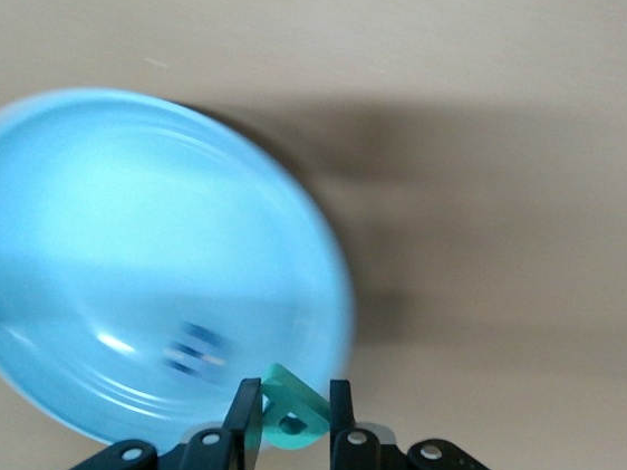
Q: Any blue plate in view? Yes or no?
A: Yes
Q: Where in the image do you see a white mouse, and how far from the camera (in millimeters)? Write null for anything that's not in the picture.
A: null
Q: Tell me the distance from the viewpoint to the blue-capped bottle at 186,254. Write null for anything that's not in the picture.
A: null
